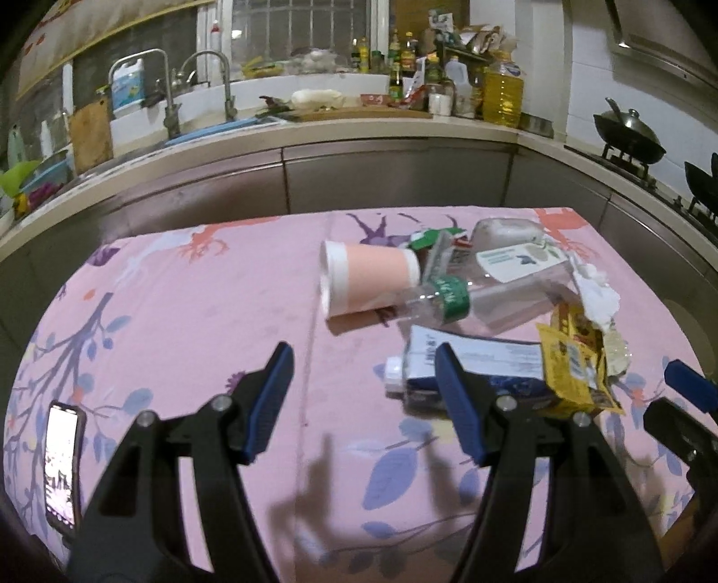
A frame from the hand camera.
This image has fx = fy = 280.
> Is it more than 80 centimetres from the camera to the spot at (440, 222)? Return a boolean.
false
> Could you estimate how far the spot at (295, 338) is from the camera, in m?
0.249 metres, roughly.
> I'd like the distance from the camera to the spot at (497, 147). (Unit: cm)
Somewhere near 75.3 centimetres.
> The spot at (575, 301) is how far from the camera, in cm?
It's about 24.8 centimetres away.
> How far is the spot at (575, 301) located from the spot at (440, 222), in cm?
I'd say 24.0 centimetres.
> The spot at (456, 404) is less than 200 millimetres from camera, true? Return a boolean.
true
